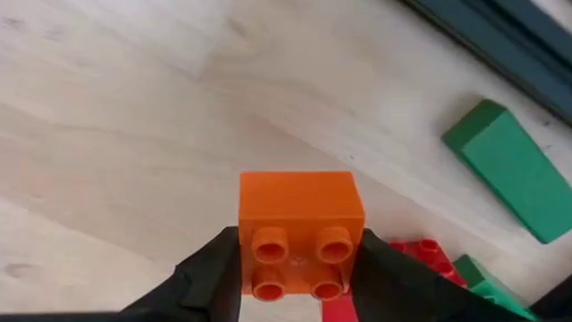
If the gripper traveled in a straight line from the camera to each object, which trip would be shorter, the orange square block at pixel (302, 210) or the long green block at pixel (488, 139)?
the orange square block
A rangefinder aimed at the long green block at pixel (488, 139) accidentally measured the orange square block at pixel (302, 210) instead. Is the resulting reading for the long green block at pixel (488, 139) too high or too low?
too low
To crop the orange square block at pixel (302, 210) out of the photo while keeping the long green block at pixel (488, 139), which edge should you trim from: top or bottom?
bottom
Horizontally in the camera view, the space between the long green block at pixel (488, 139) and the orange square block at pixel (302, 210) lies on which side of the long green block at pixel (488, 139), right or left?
left
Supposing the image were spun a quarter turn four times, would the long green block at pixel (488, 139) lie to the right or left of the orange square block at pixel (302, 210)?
right
